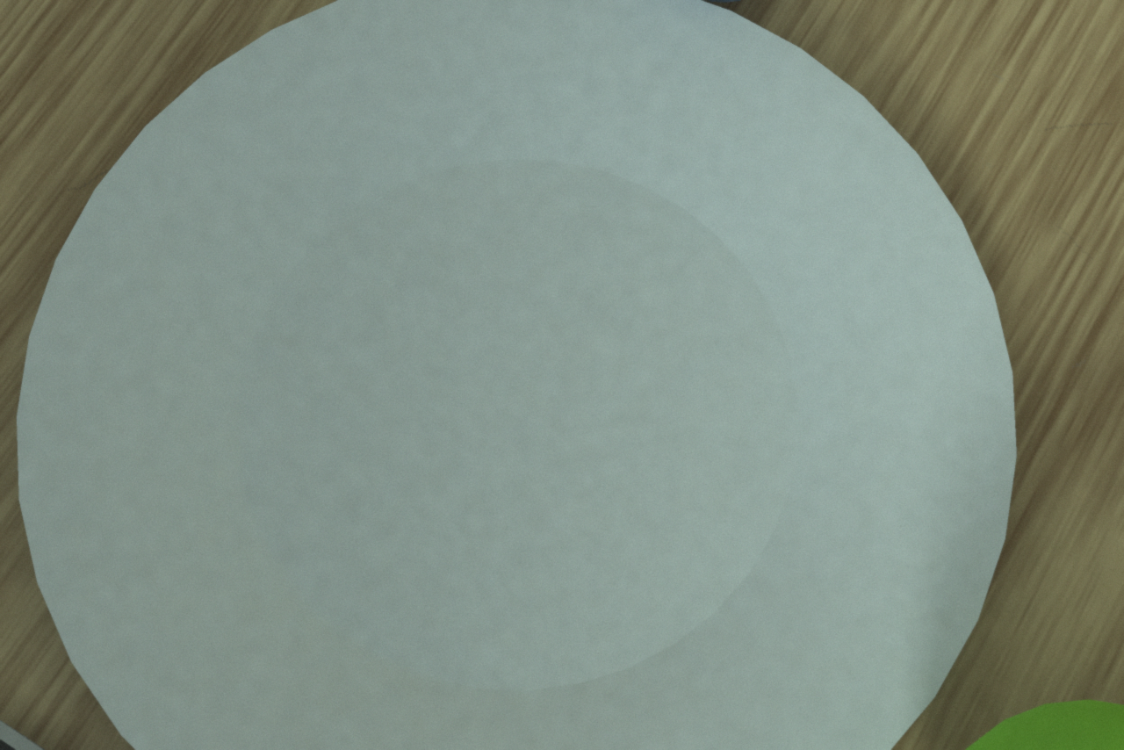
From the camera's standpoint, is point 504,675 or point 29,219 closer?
point 504,675

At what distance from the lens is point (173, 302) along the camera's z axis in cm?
48.0

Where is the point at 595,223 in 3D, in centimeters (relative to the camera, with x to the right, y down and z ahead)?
(0.9, -4.2, 49.5)

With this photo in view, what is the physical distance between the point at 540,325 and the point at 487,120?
63mm

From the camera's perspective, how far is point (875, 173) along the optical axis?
0.488 m

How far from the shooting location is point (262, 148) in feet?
1.622

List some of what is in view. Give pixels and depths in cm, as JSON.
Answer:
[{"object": "plate", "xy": [516, 396], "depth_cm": 47.7}]

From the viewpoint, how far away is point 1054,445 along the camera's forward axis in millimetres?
476

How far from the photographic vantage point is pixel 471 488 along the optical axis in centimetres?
46.8

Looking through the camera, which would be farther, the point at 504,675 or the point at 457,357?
the point at 457,357

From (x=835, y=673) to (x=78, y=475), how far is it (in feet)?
0.653

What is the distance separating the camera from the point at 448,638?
1.491 feet

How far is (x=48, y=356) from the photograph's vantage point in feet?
1.539

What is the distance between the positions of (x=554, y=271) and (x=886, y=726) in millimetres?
150

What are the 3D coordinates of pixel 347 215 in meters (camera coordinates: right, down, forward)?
(-0.060, -0.044, 0.496)

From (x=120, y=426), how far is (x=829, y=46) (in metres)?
0.228

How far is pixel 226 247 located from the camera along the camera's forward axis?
487mm

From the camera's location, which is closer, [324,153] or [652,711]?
[652,711]
